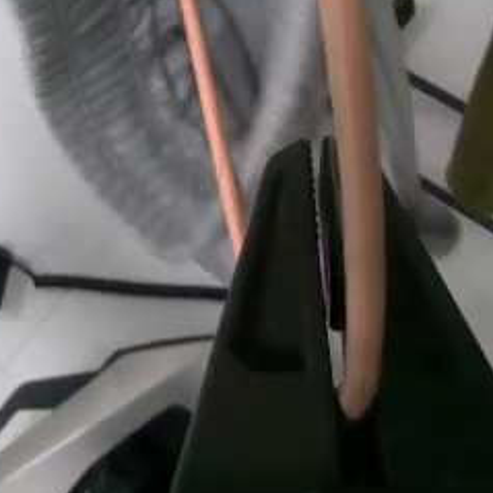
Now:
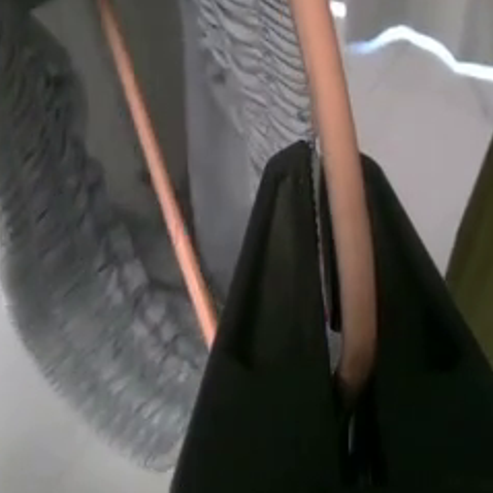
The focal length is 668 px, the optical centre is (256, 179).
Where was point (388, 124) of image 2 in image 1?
out of view
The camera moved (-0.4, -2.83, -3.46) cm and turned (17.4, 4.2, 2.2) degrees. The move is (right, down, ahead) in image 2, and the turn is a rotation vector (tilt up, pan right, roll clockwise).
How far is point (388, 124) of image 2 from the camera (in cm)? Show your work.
Match in image 1: out of view, so can't triangulate
Estimated depth ≈ 138.4 cm
